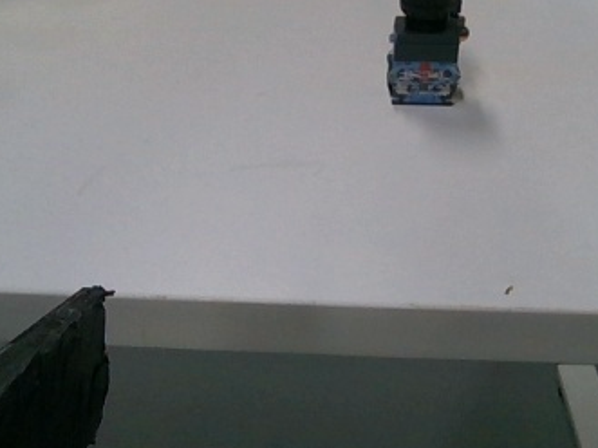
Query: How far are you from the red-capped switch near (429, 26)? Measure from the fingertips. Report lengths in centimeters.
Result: 27 centimeters from the fingertips.
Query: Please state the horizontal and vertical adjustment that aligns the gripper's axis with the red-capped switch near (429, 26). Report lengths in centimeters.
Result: You'd move 4 centimeters right and 5 centimeters down.
